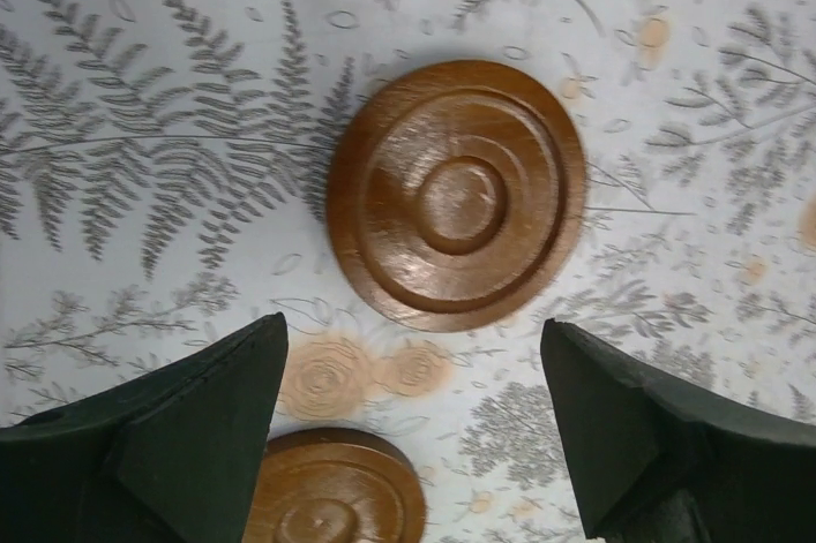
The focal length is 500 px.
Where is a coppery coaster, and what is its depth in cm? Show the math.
Position in the image: (458, 174)
Opposite edges: (456, 61), (456, 330)
Size in pixels = 330 - 61 = 269 px
Real size ~ 10.8 cm
Depth = focal length * real size / size in pixels = 500 * 10.8 / 269 = 20.1 cm
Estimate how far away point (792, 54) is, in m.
0.23
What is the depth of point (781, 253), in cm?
26.7
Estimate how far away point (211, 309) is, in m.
0.20
